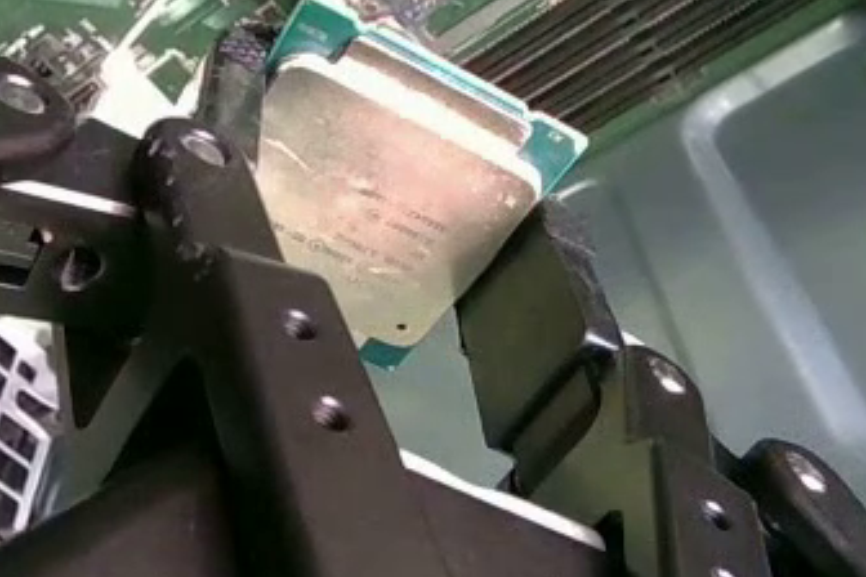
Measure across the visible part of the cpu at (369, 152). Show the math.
Physical span ≈ 4.5 cm
Edge pixels: (266, 63), (492, 259)
Apparent span = √((492 − 266)² + (259 − 63)²) = 299 px
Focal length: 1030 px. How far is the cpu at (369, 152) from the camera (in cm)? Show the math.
Distance from the camera = focal length × physical span ÷ apparent span = 1030 × 4.5 ÷ 299 = 15.5 cm
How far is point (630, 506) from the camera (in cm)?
9.8
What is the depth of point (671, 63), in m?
0.273
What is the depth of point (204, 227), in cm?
10.4
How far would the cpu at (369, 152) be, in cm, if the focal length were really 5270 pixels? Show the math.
Distance from the camera = focal length × physical span ÷ apparent span = 5270 × 4.5 ÷ 299 = 79.3 cm
